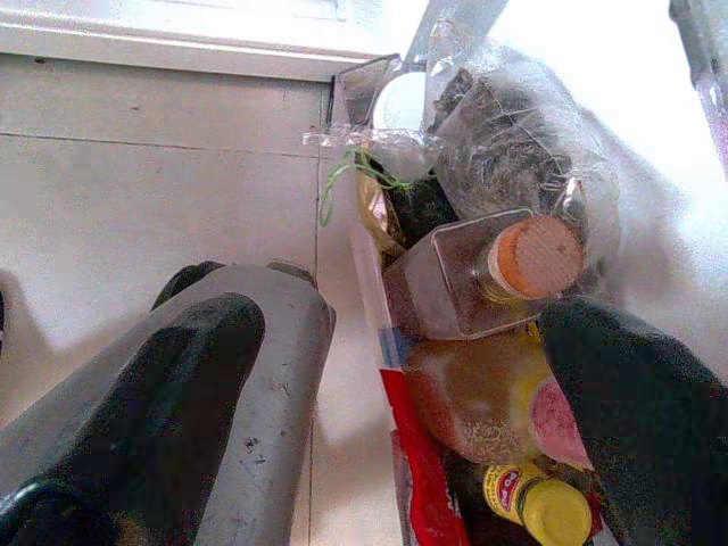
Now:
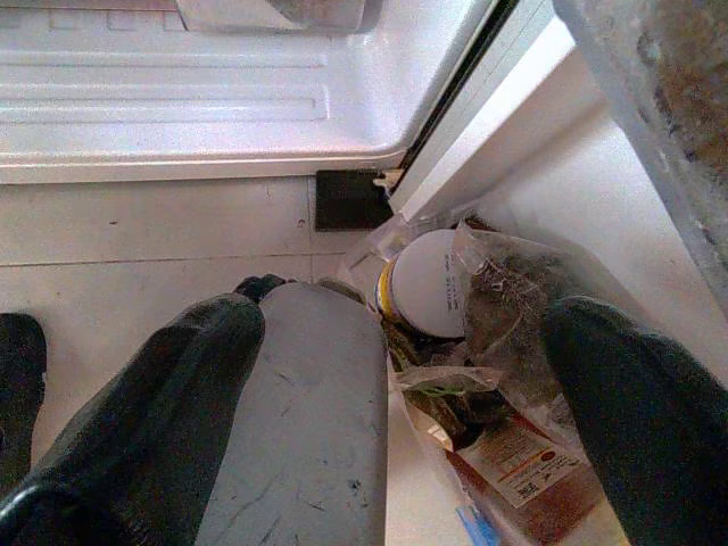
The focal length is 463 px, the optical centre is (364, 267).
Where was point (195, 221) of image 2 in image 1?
[213, 113]
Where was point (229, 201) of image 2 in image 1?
[247, 99]
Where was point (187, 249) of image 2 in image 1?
[202, 140]
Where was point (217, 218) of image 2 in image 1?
[234, 114]
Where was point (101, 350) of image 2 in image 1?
[110, 228]
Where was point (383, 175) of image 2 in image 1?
hidden
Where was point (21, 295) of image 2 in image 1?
[39, 166]
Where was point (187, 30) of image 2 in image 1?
out of view
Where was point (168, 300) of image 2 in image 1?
[180, 187]
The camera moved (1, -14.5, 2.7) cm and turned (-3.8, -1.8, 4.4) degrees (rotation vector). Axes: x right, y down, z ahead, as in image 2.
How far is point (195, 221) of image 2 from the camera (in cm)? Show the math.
Match in image 1: (213, 113)
Lens distortion: small
With the camera's turn undone = (213, 113) rotated by (3.8, 1.8, -4.4) degrees = (213, 92)
Shift in y = 92 - 221 = -129 px
Pixels from centre = 92 - 267 = -175 px
Depth = (focal length · move down - pixels from centre · move ahead) / shift = (463 · (-14.5) - (-175) · 2.7) / (-129) = (-6713.5 - (-472.5)) / (-129) = -6241 / (-129) = 48.4 cm
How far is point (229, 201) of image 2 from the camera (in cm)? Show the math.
Match in image 1: (247, 99)
Lens distortion: small
With the camera's turn undone = (247, 99) rotated by (3.8, 1.8, -4.4) degrees = (246, 74)
Shift in y = 74 - 201 = -127 px
Pixels from centre = 74 - 267 = -193 px
Depth = (focal length · move down - pixels from centre · move ahead) / shift = (463 · (-14.5) - (-193) · 2.7) / (-127) = (-6713.5 - (-521.1)) / (-127) = -6192.4 / (-127) = 48.8 cm
